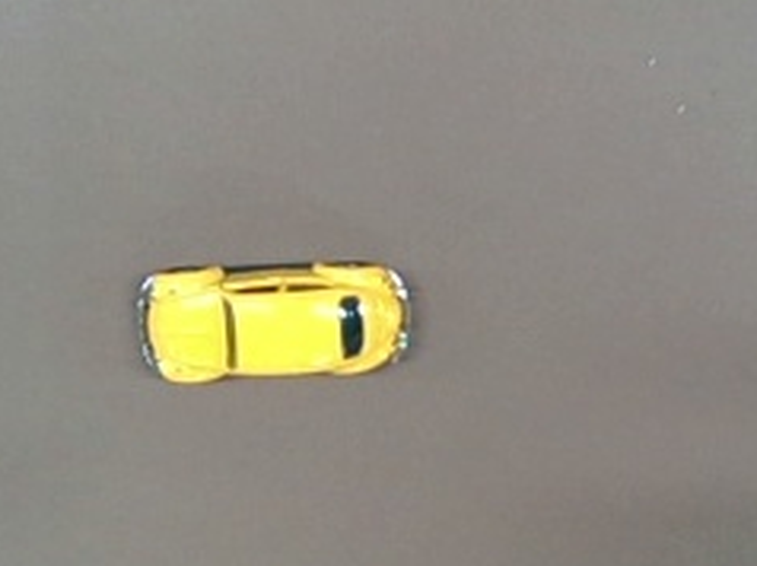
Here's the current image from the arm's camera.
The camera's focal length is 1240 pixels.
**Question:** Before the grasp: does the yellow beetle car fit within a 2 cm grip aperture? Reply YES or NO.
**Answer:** NO.

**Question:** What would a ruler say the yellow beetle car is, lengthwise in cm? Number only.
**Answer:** 11

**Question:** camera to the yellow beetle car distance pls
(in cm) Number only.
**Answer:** 50

